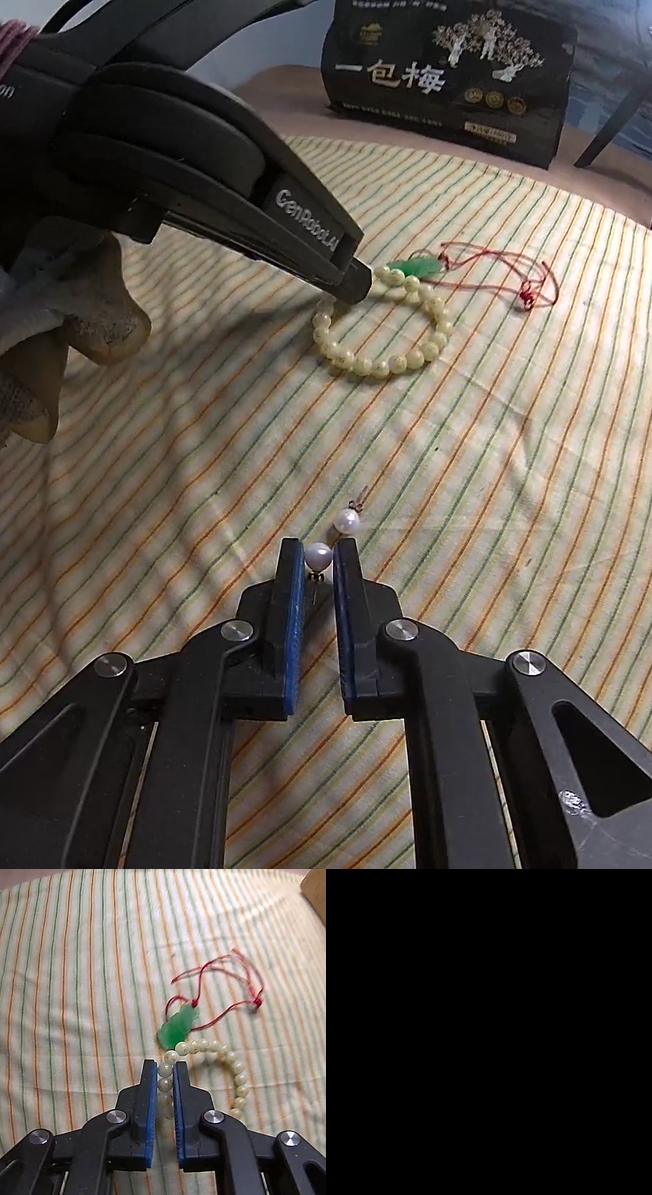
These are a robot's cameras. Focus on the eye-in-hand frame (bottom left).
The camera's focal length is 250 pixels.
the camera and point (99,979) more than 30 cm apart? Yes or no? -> no
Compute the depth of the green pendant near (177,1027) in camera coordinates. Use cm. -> It's about 15.3 cm away.
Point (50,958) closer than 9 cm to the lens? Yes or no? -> no
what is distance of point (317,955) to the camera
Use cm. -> Estimated at 20.1 cm.
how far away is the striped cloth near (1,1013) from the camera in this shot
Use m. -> The striped cloth near (1,1013) sits about 0.135 m away.
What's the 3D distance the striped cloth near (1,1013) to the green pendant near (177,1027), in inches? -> Roughly 4.5 in.
